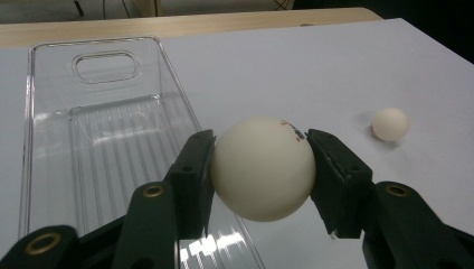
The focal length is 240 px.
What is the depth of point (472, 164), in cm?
29.4
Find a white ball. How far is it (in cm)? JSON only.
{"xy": [390, 121], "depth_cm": 27.0}
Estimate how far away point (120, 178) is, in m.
0.21
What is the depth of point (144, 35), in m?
0.38
